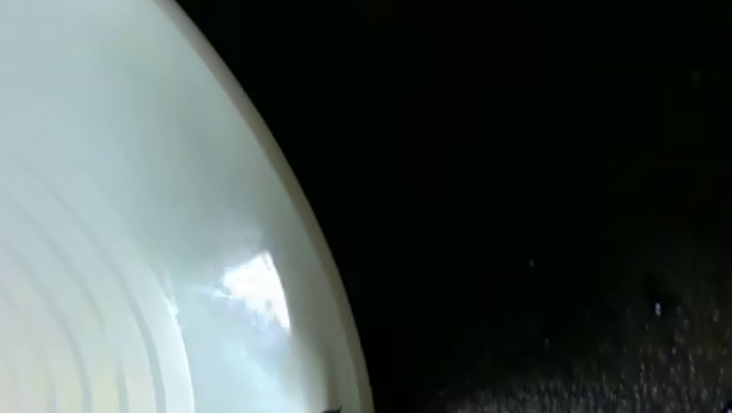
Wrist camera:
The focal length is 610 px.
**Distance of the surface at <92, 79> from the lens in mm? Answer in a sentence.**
The camera is 95 millimetres from the surface at <92, 79>.

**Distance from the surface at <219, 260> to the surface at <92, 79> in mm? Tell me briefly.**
About 35 millimetres.

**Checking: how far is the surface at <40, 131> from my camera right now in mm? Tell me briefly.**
Estimated at 99 millimetres.

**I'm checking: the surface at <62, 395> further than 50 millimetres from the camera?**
Yes

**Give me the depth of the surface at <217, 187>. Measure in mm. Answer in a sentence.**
The depth is 96 millimetres.

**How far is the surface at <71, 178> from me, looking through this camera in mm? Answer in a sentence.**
The surface at <71, 178> sits about 101 millimetres away.

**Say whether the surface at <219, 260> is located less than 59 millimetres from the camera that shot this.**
No

